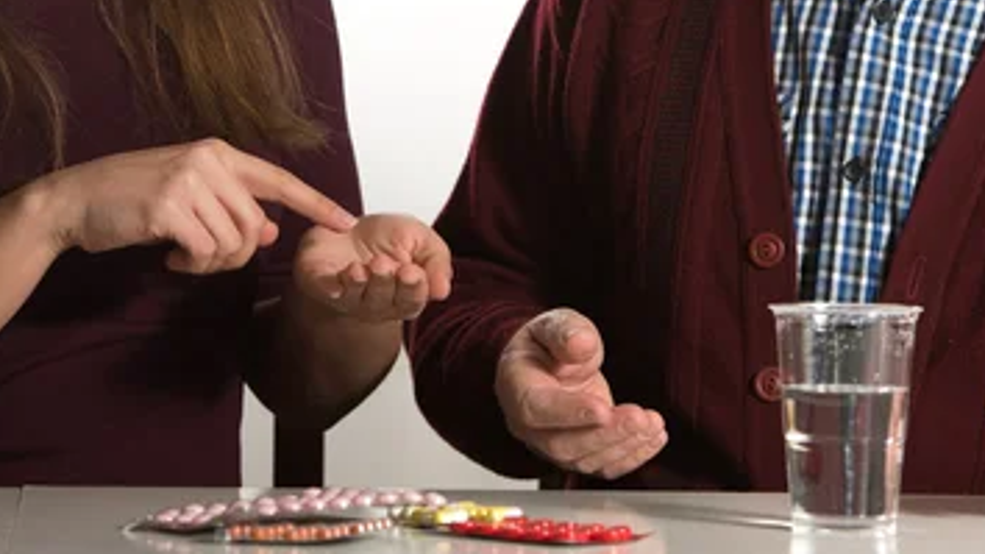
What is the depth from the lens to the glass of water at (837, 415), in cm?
179.8
